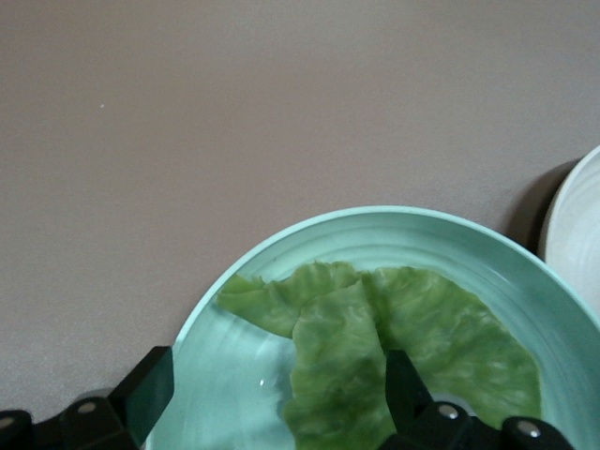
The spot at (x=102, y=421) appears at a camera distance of 10 cm.
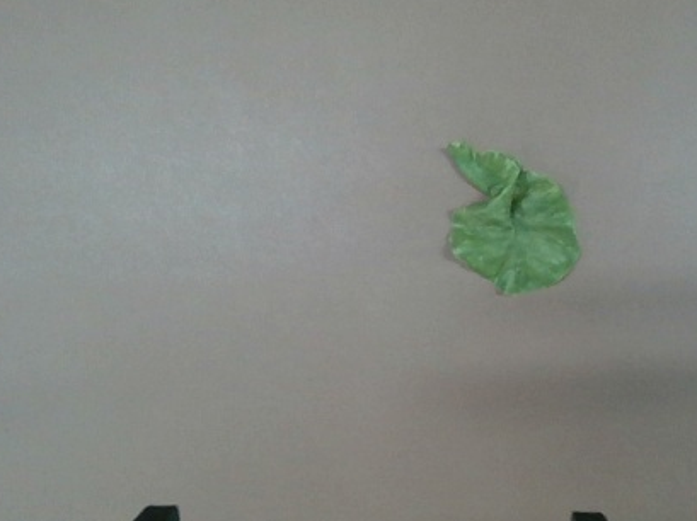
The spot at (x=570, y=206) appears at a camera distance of 57 cm.
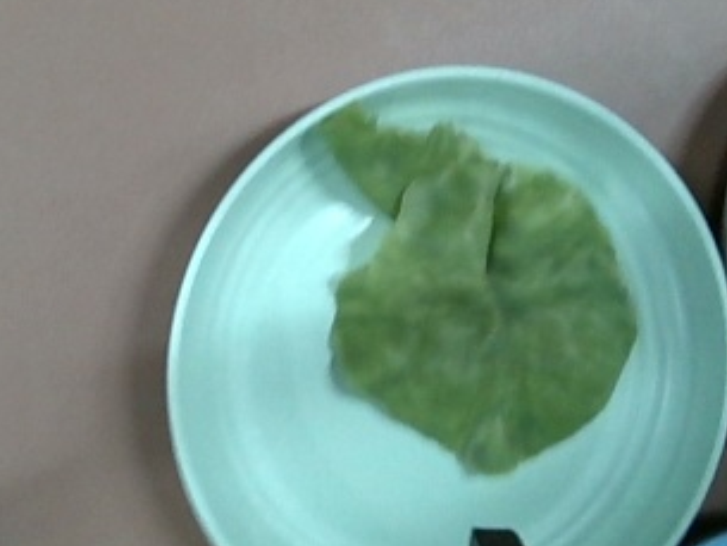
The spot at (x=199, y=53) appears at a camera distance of 31 cm.
